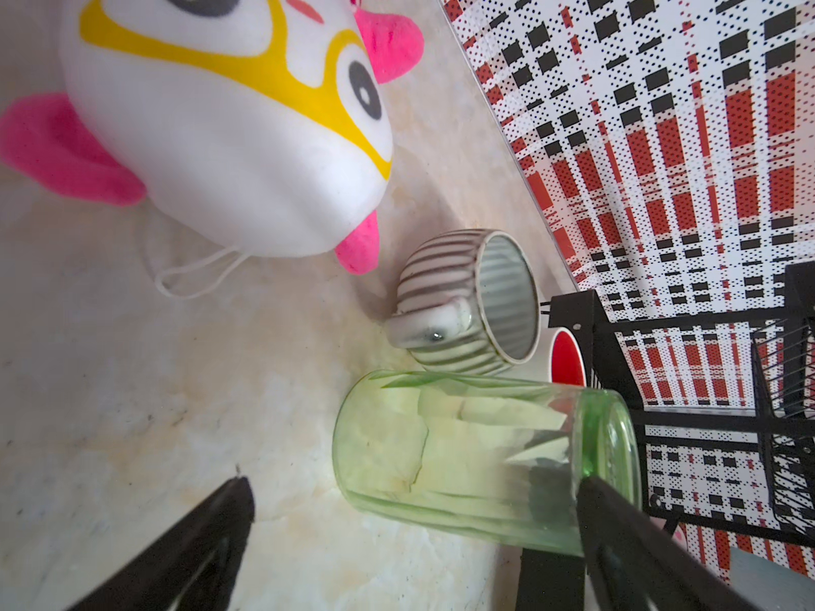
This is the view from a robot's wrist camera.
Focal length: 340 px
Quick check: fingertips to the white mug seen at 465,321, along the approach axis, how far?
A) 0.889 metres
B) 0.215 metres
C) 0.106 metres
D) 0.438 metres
C
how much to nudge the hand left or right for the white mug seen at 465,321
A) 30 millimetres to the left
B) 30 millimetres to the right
B
